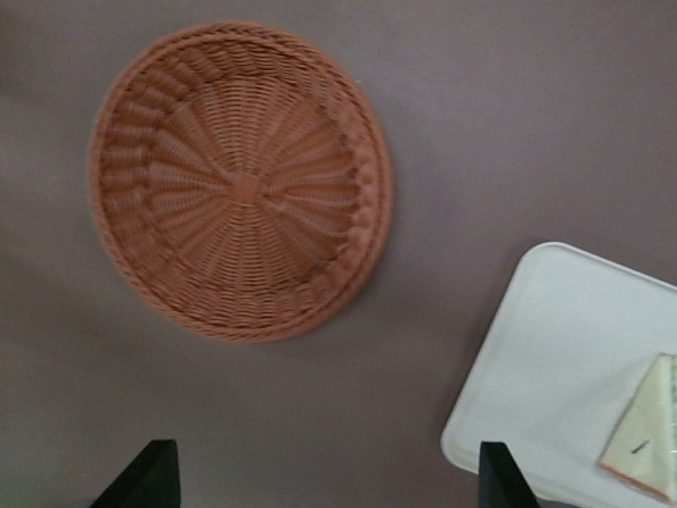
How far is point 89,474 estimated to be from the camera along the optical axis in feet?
2.054

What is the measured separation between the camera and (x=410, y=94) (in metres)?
0.498

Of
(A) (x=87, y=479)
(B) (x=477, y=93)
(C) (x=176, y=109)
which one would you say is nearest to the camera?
(B) (x=477, y=93)

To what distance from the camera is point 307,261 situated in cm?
52.7

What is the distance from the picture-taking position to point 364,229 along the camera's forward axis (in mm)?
489

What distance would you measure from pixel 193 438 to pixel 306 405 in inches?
5.63

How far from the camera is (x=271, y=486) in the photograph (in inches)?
23.23

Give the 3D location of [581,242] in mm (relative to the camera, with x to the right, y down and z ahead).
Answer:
(240, -11, 493)

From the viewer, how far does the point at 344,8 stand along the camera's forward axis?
19.55 inches

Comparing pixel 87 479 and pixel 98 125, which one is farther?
pixel 87 479

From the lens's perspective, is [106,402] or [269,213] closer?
[269,213]

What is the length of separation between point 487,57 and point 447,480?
0.445m

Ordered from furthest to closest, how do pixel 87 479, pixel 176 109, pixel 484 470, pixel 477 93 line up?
pixel 87 479
pixel 176 109
pixel 477 93
pixel 484 470

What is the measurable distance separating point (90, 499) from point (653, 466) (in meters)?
0.657

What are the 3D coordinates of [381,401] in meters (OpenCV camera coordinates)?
(0.047, 0.162, 0.553)

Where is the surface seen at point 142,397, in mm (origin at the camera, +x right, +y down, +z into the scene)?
(-227, 166, 598)

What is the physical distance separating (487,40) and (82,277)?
49.0cm

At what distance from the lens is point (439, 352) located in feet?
1.751

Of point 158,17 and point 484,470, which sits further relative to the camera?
point 158,17

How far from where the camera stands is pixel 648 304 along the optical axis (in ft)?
1.608

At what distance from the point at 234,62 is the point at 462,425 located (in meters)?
0.434

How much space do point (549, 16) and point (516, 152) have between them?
12.3 centimetres

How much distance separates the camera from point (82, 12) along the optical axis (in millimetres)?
538
